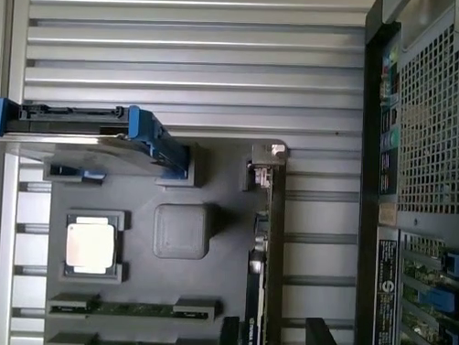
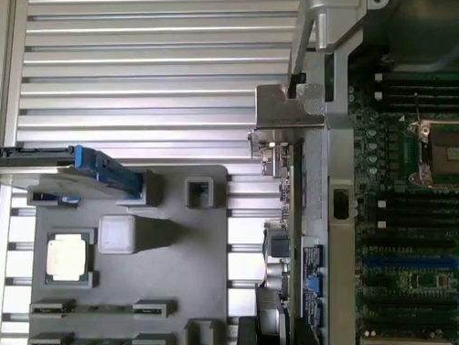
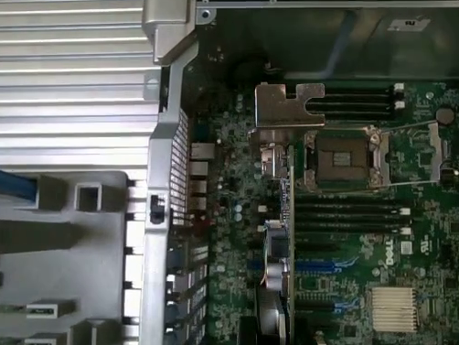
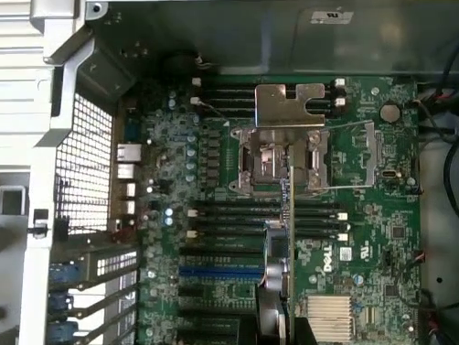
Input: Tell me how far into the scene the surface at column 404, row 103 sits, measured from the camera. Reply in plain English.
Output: From the viewpoint of this photo, the surface at column 404, row 103 is 370mm away.
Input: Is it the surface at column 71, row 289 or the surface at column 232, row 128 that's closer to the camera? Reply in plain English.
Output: Between the surface at column 71, row 289 and the surface at column 232, row 128, the one that comes first in depth is the surface at column 71, row 289.
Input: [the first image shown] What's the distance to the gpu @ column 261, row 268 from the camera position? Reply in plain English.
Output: The gpu @ column 261, row 268 sits 252mm from the camera.
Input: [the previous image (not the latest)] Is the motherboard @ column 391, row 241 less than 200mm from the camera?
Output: Nope
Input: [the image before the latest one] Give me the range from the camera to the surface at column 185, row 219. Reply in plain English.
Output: The image puts the surface at column 185, row 219 at a depth of 318mm.
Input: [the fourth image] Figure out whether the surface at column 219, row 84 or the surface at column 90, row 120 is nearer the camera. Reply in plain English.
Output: Weighing the surface at column 90, row 120 against the surface at column 219, row 84 for camera distance, the nearer is the surface at column 90, row 120.
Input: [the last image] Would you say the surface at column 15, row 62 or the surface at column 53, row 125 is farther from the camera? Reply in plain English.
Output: Of the surface at column 15, row 62 and the surface at column 53, row 125, the more remote from the camera is the surface at column 15, row 62.
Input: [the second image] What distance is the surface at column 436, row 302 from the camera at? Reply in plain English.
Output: The z-distance from the camera to the surface at column 436, row 302 is 353mm.
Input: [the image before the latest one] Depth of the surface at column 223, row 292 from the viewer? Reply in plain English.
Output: From the lens, the surface at column 223, row 292 is about 381mm away.
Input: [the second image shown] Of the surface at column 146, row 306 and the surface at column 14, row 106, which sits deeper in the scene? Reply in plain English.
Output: Of the pair the surface at column 146, row 306 and the surface at column 14, row 106, the one farther out is the surface at column 14, row 106.
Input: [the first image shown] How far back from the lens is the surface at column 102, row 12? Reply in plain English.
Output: From the lens, the surface at column 102, row 12 is about 361mm away.
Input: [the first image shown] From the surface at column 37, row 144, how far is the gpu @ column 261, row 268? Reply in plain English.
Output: A string stretched from the surface at column 37, row 144 to the gpu @ column 261, row 268 would measure 161mm.
